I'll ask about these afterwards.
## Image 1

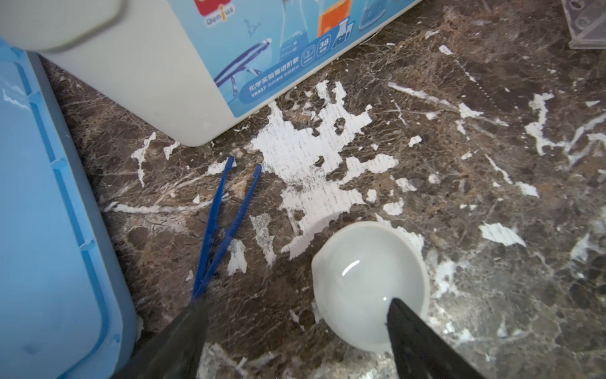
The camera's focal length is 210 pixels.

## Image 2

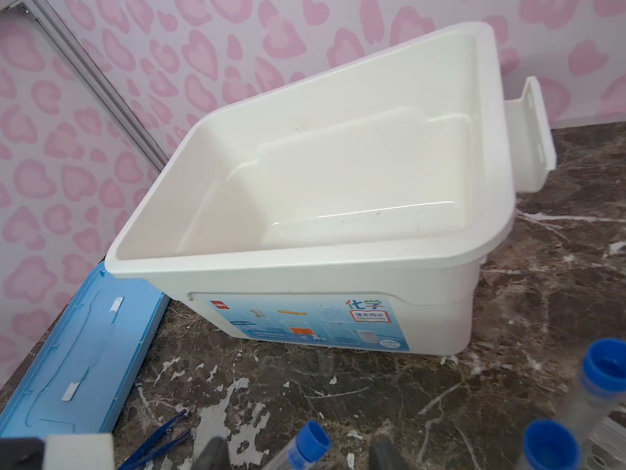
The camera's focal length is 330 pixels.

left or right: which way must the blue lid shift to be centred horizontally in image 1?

Right.

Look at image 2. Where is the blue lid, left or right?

Right.

